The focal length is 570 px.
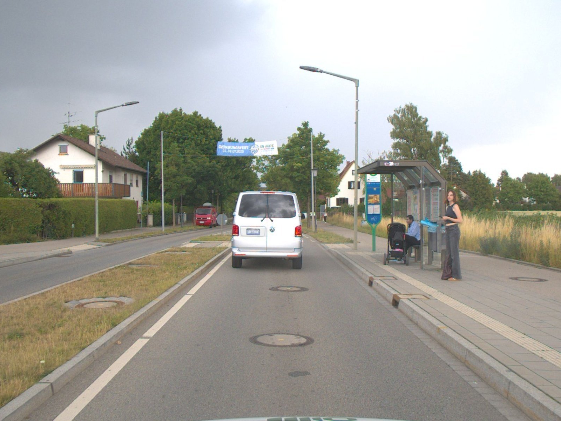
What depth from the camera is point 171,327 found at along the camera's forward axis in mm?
7319

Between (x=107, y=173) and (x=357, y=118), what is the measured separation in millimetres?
40509

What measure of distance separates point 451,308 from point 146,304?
4.41 meters

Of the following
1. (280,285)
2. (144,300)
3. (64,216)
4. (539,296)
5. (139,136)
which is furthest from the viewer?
(139,136)

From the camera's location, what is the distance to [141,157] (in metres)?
70.7

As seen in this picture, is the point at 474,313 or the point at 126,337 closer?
the point at 126,337

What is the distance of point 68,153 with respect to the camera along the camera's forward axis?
2146 inches

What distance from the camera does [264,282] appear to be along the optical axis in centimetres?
1188

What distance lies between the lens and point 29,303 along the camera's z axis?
8.74 meters

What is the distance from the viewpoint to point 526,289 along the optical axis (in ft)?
33.5

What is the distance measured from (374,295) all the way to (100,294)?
192 inches

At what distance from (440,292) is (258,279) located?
4313mm

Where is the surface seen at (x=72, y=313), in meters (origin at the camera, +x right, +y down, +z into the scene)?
(-2.97, 1.39, 8.07)

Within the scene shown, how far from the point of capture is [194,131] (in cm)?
6677

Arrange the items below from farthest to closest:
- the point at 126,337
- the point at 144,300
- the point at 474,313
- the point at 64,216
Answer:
the point at 64,216 → the point at 144,300 → the point at 474,313 → the point at 126,337

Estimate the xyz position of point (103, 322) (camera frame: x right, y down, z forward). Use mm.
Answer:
(-2270, 1373, 7271)

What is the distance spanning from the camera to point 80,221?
3173 cm

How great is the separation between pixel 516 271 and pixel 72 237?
80.5 ft

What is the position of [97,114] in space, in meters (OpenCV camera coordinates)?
(-9.02, -4.51, 27.90)

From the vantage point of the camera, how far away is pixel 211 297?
32.5 ft

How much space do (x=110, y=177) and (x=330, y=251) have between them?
4052cm

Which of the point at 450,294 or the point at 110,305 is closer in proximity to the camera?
the point at 110,305

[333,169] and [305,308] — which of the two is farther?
[333,169]
